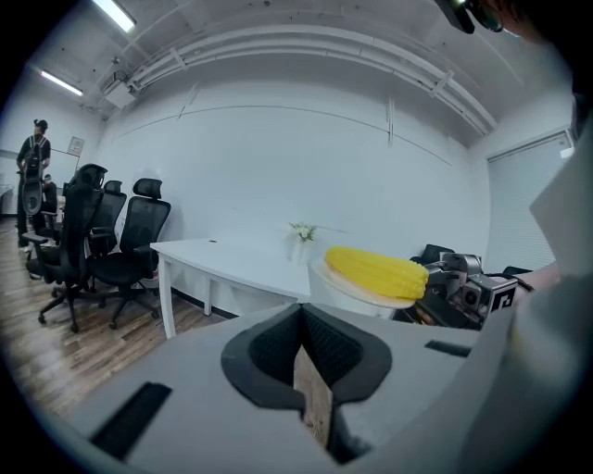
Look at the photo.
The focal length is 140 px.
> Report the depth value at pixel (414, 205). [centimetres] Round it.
112 cm
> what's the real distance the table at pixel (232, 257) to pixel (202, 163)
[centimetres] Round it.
113 cm
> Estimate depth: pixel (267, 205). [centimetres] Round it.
118 cm
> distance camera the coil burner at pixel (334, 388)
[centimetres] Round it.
I'd need a view that shows the coil burner, and this one doesn't.
